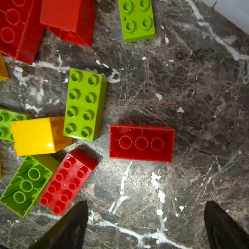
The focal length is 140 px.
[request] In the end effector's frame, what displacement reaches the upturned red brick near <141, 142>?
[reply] 2 mm left / 11 mm up / 60 mm forward
